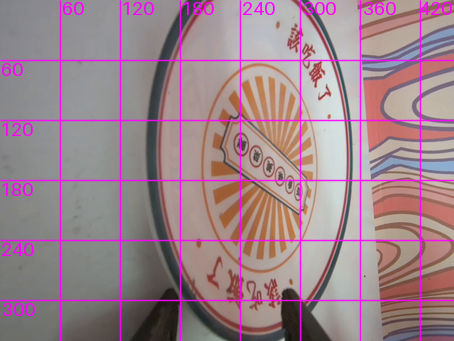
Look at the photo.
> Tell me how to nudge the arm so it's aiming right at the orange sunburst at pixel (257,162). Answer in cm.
1.7 right and 3.4 up
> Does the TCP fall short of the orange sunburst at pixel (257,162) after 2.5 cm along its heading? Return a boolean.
true
